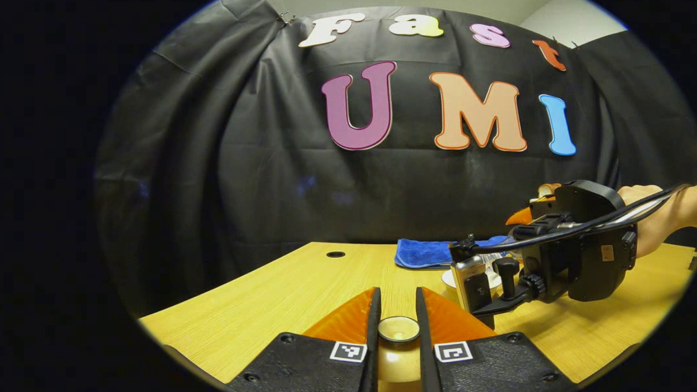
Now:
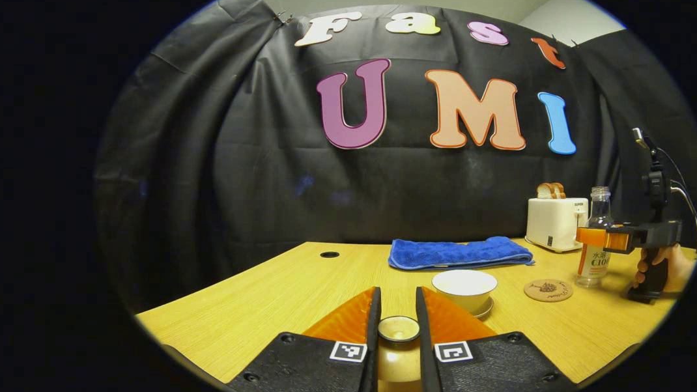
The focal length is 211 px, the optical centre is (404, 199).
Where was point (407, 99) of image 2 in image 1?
[412, 102]
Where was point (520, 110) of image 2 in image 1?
[521, 112]
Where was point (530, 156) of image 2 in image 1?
[531, 157]
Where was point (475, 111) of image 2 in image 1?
[478, 113]
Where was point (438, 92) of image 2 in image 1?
[441, 95]
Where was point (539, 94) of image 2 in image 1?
[540, 96]
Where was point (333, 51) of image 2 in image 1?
[338, 53]
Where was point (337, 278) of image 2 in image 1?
[345, 277]
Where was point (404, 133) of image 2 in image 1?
[408, 134]
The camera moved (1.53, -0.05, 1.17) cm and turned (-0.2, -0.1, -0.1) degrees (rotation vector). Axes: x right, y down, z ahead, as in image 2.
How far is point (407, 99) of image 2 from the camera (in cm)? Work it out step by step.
Same point in image 1: (412, 102)
Lens distortion: too large to triangulate
Depth by eye ≈ 57.9 cm
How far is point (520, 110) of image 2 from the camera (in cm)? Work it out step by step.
Same point in image 1: (521, 112)
Lens distortion: too large to triangulate
Depth by eye ≈ 58.5 cm
